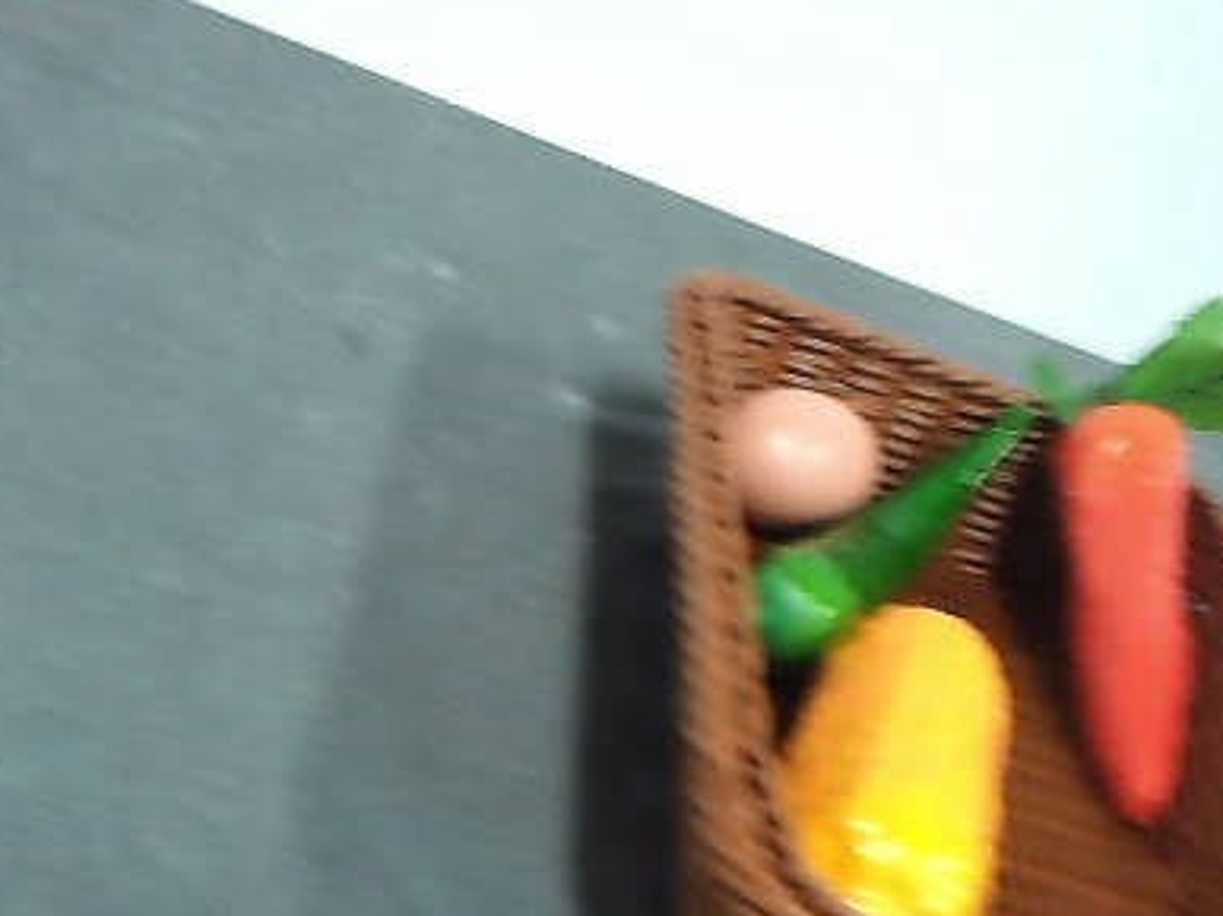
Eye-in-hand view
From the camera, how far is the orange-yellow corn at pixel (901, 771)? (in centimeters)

Approx. 28.2 centimeters

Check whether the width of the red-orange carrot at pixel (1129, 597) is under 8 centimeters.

Yes

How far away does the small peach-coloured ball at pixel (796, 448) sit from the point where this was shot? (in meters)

Approx. 0.431 meters

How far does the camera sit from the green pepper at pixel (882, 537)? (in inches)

Approx. 16.2 inches

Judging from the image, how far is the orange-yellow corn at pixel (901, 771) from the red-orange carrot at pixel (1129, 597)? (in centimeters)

Approx. 17.7 centimeters

